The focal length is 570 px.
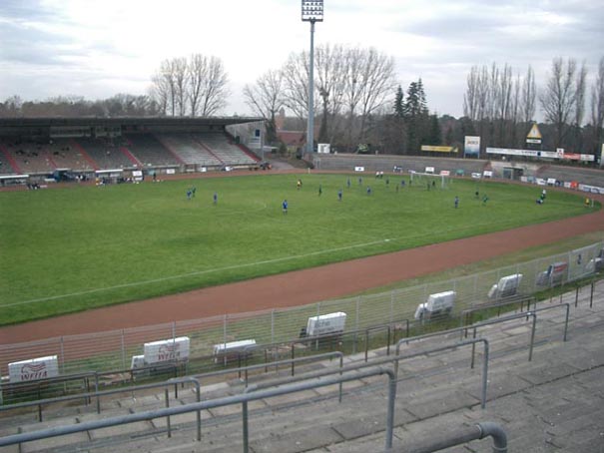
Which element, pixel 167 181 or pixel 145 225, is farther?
pixel 167 181

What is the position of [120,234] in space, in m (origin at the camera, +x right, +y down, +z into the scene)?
(-11.31, 0.53, 35.53)

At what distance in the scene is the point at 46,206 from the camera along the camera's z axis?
46.8 m

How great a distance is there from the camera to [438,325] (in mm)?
18422

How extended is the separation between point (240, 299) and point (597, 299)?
42.4ft

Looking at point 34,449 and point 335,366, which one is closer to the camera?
point 34,449

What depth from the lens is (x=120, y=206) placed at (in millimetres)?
47312

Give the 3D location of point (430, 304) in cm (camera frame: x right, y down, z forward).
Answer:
(425, 259, 1884)

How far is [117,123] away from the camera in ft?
252

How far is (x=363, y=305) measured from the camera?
19859mm

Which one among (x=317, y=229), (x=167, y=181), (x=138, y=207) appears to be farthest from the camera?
(x=167, y=181)

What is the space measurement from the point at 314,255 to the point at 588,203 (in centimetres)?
3679

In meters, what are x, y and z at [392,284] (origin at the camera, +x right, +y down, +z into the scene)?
(4.06, 2.61, 25.50)

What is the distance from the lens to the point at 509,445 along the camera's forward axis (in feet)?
23.7

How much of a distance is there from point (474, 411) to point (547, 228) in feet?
116

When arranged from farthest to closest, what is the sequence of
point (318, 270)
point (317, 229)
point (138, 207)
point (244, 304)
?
point (138, 207), point (317, 229), point (318, 270), point (244, 304)

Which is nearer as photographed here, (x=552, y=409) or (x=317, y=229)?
(x=552, y=409)

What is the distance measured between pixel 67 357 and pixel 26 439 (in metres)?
13.2

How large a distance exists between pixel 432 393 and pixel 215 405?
16.7 feet

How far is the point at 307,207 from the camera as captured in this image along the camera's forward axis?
47.9 metres

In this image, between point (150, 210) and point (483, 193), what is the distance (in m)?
35.3

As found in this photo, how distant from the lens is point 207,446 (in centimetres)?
717

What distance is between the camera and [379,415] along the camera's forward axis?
8047 millimetres
